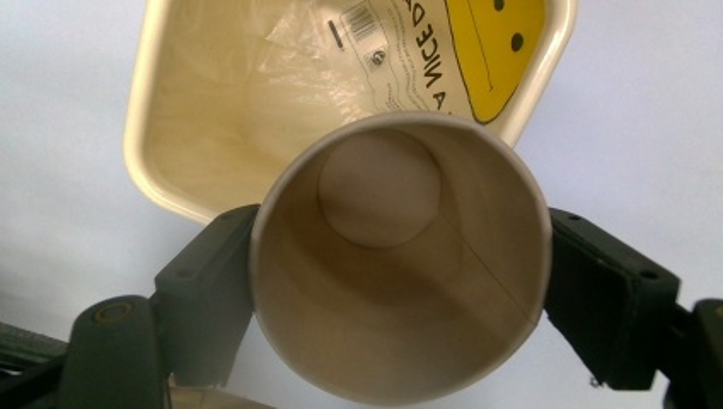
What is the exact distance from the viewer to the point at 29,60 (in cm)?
28.2

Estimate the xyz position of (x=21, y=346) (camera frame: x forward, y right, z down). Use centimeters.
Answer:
(34.5, -31.7, 13.4)

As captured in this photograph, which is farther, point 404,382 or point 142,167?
point 142,167

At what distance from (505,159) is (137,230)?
1.107 feet

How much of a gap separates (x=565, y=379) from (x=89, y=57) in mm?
513

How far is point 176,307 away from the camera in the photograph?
6.2 centimetres

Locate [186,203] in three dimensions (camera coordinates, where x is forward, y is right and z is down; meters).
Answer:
(0.168, -0.079, 0.000)

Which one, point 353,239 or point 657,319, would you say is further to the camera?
point 353,239

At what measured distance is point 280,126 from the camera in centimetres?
28.7

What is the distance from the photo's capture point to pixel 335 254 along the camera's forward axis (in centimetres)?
13.6

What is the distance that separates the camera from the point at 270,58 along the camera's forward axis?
0.894 ft

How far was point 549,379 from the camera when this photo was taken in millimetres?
372

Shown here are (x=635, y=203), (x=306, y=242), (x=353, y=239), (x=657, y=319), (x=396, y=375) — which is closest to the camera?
(x=657, y=319)

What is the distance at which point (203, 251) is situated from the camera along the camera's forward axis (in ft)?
0.236

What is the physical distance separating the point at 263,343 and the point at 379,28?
0.984 ft

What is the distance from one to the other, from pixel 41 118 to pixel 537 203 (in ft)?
1.221

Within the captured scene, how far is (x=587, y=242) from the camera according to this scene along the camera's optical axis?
2.87 inches
